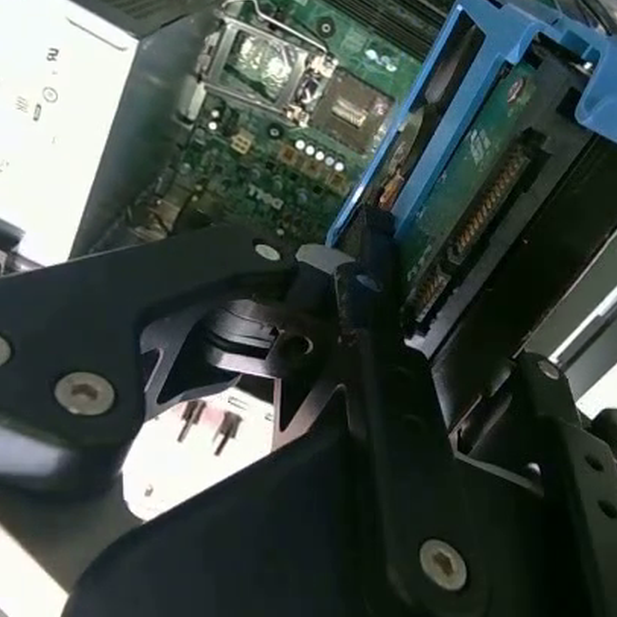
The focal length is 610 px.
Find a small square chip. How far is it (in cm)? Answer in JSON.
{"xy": [350, 114], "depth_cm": 39.1}
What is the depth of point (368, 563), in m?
0.065
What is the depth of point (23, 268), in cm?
30.8
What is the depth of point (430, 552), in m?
0.065
